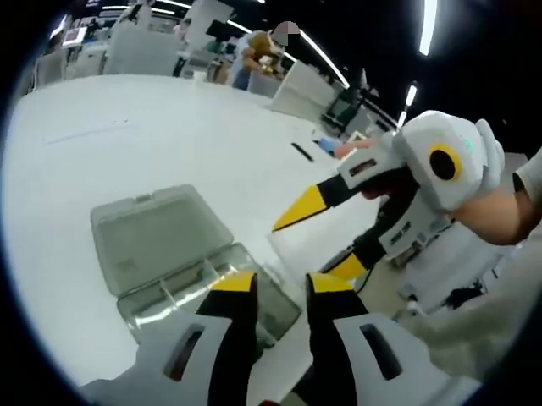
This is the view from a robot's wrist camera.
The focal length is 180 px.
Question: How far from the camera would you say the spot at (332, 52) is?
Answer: about 344.8 centimeters

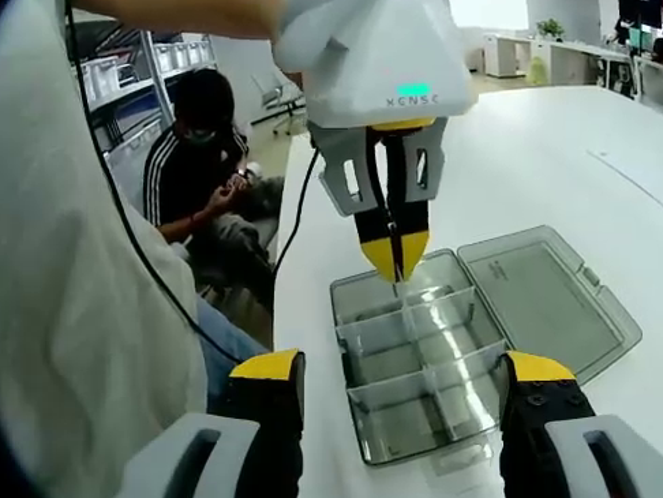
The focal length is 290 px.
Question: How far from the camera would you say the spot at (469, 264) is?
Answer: about 25.0 centimeters

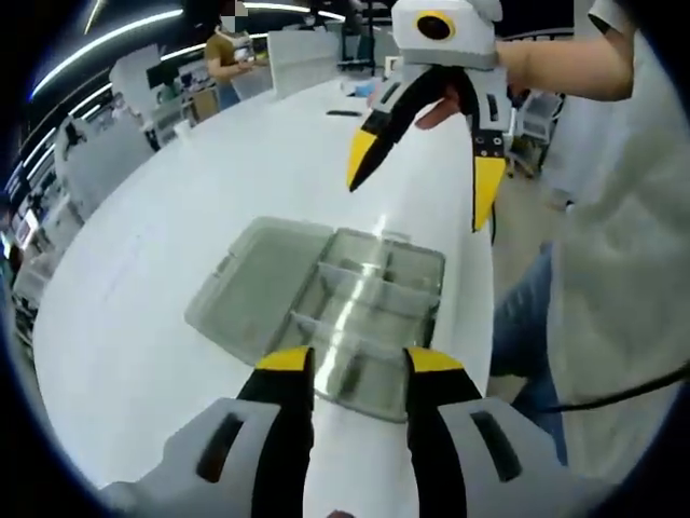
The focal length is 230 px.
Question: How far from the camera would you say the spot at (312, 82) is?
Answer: about 107.6 centimeters

